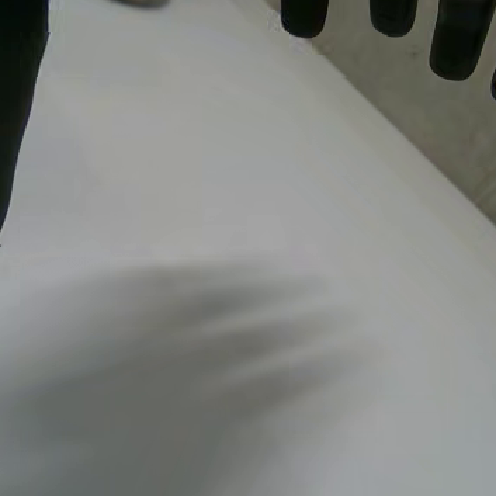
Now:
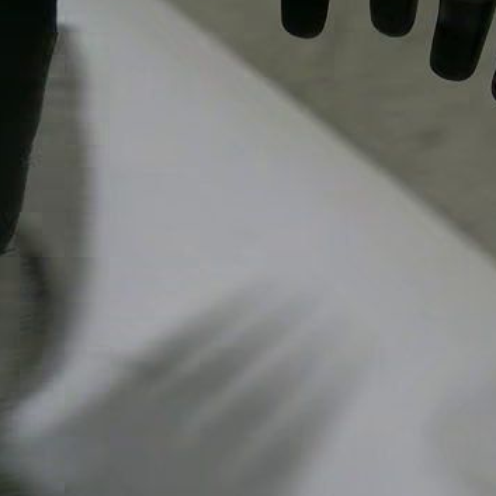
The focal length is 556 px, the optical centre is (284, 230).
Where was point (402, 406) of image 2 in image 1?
out of view
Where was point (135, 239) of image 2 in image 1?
[422, 396]
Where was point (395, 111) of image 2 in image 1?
out of view
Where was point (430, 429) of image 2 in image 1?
out of view
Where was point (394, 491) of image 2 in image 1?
out of view
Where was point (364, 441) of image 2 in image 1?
out of view
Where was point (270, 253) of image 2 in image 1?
out of view
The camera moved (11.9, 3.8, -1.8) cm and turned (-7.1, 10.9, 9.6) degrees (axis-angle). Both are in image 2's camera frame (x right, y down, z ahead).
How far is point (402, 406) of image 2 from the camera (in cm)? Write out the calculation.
In image 1: out of view, so can't triangulate
Depth by eye: about 35.5 cm
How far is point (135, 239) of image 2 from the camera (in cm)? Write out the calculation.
In image 1: (422, 396)
Lens distortion: small
With the camera's turn undone = (422, 396) rotated by (7.1, -10.9, -9.6) degrees = (330, 304)
Parallax in x = 330 - 135 = 195 px
Pixels from centre = 330 - 284 = 46 px
Depth = (focal length * move right - pixels from centre * move ahead) / parallax = (556 * 11.9 - 46 * (-1.8)) / 195 = (6616.4 - (-82.8)) / 195 = 6699.2 / 195 = 34.4 cm
